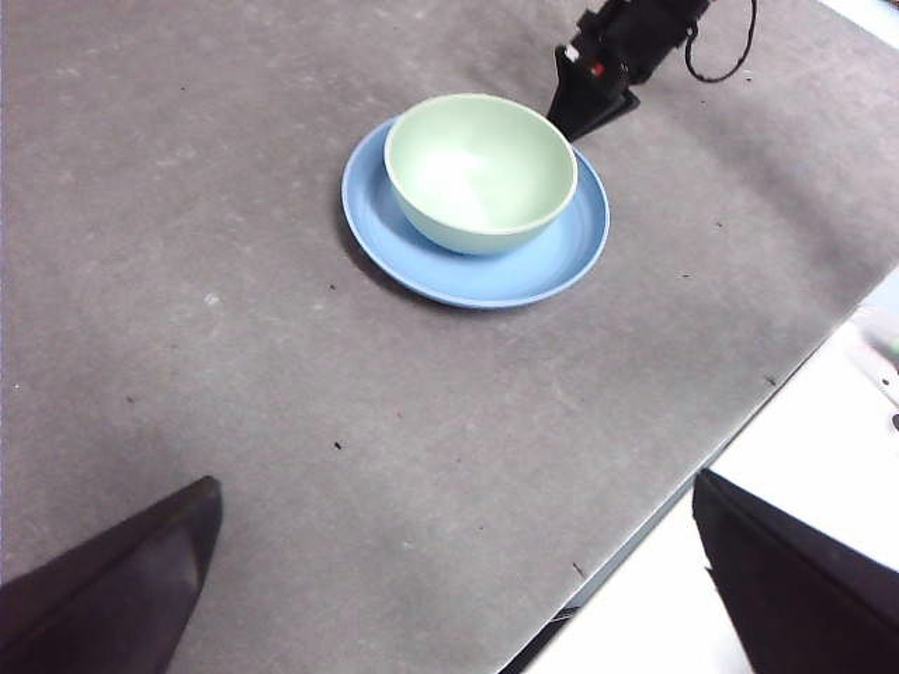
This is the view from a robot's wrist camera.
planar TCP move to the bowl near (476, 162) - 0.013 meters to the right; 0.022 meters up
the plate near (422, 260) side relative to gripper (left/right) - left
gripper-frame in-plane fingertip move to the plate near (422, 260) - 0.029 meters to the left; 0.040 meters down
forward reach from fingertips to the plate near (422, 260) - 0.356 meters
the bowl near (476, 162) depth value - 0.535 meters
